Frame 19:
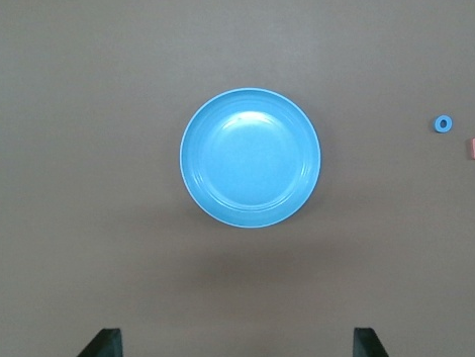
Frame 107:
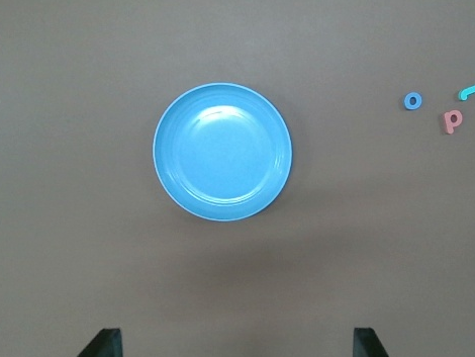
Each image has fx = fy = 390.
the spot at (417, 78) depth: 548 mm
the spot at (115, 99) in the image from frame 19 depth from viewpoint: 569 mm
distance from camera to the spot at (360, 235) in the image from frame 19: 583 mm
